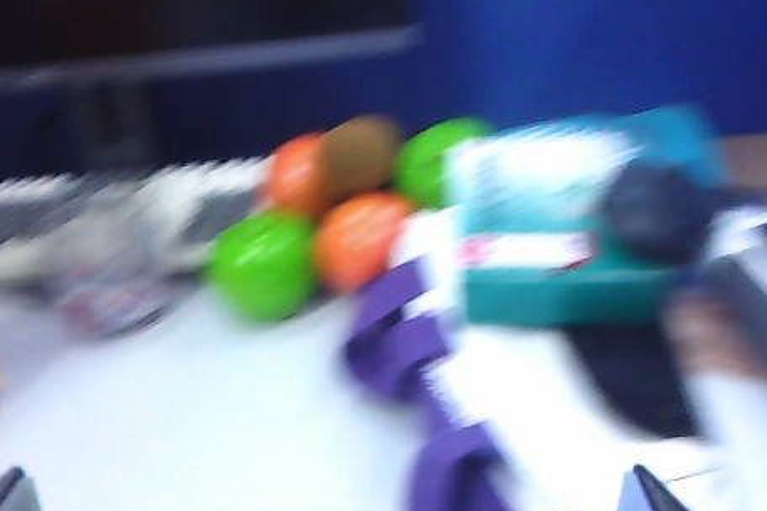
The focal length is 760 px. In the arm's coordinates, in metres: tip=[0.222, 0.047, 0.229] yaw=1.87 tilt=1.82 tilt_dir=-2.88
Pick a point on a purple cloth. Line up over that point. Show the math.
Purple cloth: pixel (443, 486)
Where the gripper would land: below the picture
Error right in the picture ≈ 0.003 m
Error up in the picture ≈ 0.190 m
Picture right, in the arm's axes = (cos(yaw), sin(yaw)) = (cos(1.87), sin(1.87)) = (-0.295, 0.956)
Picture up, in the arm's axes = (-sin(yaw), cos(yaw)) = (-0.956, -0.295)
Move = error right × picture right + error up × picture up = 0.003 × (-0.295, 0.956) + 0.190 × (-0.956, -0.295) = (-0.183, -0.053) m
Goal = tip + move = (0.222, 0.047) + (-0.183, -0.053) = (0.039, -0.006) m
Length of the move = √((-0.183)² + (-0.053)²) = 0.191 m
Already lined up (within 0.02 m)? 0.191 ≥ 0.02, so no
